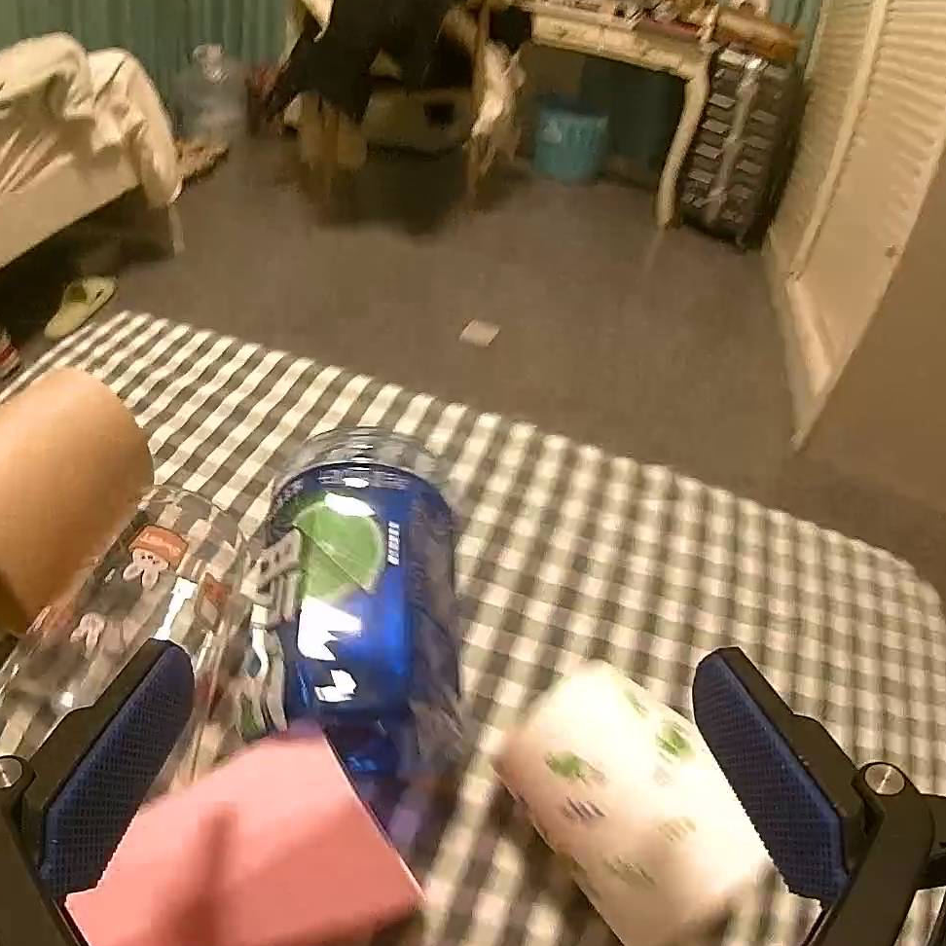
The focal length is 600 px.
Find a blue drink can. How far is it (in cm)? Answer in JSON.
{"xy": [357, 573], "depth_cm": 16.5}
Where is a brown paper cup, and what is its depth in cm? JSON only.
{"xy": [38, 485], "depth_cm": 17.1}
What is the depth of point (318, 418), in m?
0.299
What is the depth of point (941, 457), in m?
0.923
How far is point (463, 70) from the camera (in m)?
1.376
